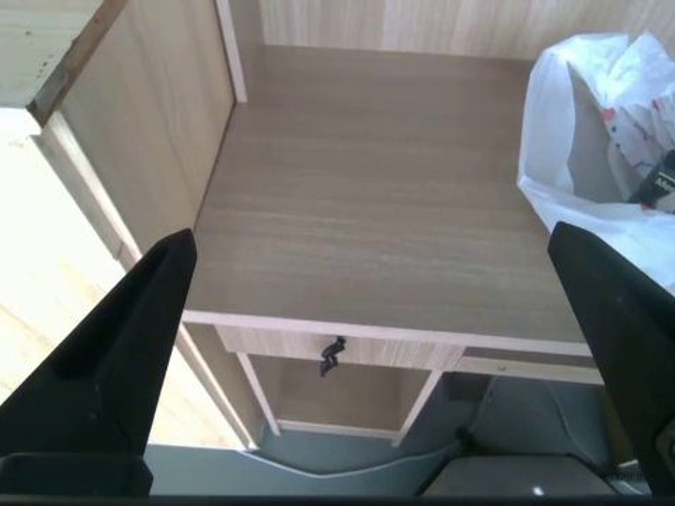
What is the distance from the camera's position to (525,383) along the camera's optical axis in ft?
3.683

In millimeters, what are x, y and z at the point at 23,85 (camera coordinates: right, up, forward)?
(-173, 92, 255)

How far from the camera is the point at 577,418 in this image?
1074 millimetres

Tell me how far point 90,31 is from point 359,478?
0.959m

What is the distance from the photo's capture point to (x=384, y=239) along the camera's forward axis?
515 millimetres

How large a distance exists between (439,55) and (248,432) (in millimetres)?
749

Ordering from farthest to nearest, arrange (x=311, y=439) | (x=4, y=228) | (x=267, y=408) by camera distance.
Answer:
(x=311, y=439), (x=267, y=408), (x=4, y=228)

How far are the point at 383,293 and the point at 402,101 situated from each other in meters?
0.306

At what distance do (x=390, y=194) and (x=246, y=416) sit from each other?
54.2 cm

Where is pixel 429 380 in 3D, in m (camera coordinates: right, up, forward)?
(0.128, -0.180, 0.660)

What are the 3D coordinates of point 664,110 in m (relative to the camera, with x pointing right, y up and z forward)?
(0.374, 0.164, 0.549)

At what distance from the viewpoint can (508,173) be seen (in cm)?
58.0

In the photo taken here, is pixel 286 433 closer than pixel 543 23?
No

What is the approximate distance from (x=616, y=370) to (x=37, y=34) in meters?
0.343

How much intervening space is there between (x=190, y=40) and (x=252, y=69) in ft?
0.611

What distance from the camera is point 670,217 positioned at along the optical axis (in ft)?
1.325

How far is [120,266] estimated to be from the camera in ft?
1.215

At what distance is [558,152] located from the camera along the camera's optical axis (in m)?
0.520

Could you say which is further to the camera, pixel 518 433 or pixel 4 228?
pixel 518 433

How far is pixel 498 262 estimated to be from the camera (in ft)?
1.653

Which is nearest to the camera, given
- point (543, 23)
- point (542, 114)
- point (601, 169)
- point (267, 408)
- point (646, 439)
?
point (646, 439)

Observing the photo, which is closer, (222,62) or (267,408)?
(222,62)

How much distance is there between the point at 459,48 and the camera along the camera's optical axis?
698 millimetres
